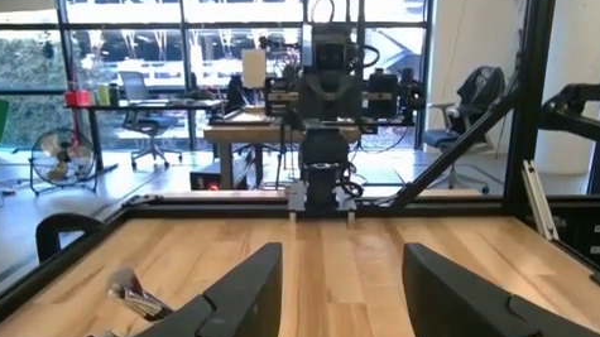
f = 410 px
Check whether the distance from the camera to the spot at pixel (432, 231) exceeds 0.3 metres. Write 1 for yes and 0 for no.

1

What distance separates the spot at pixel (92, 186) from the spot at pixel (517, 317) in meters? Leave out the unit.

4.24

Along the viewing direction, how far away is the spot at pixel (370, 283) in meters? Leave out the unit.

0.51

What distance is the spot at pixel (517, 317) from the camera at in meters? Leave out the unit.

0.06

